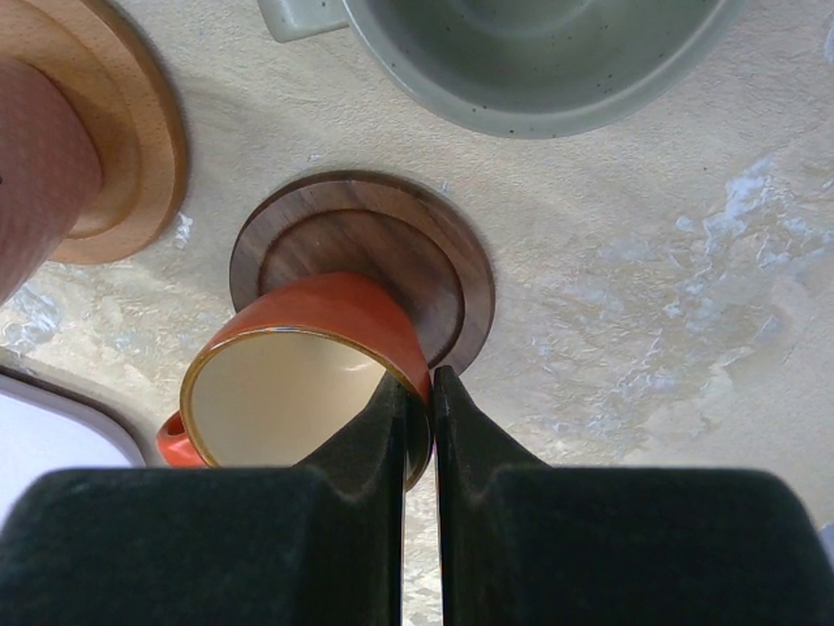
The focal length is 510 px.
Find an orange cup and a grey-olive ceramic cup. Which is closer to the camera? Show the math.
Orange cup: pixel (300, 361), depth ~ 16.6 cm
Grey-olive ceramic cup: pixel (504, 68), depth ~ 10.1 cm
Compare the depths: 10.1 < 16.6
Answer: grey-olive ceramic cup
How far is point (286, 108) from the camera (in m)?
0.146
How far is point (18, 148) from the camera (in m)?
0.117
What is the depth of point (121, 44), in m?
0.133
